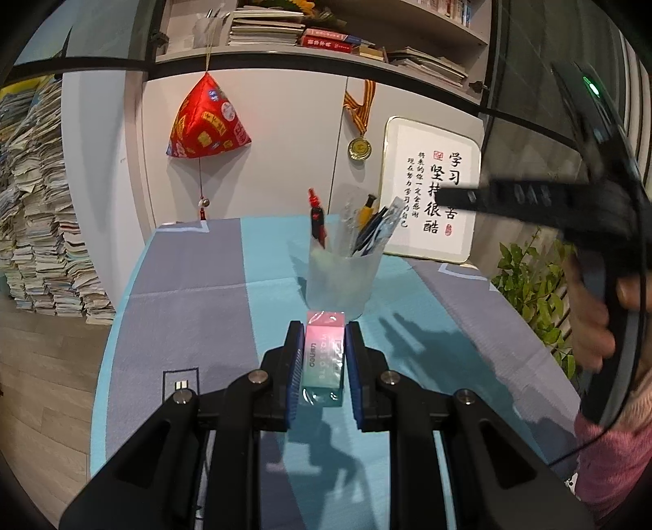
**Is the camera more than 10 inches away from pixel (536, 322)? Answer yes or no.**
yes

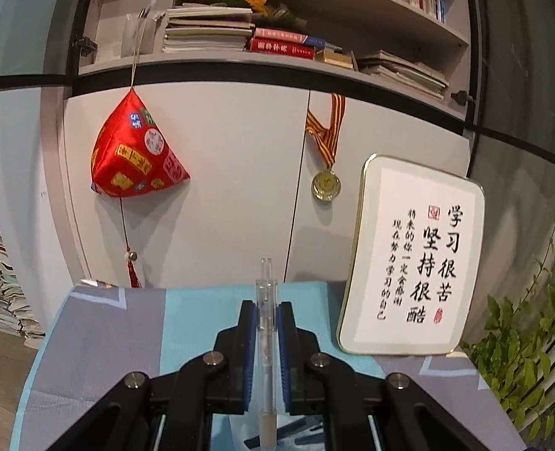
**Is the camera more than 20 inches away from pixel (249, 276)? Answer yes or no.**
yes

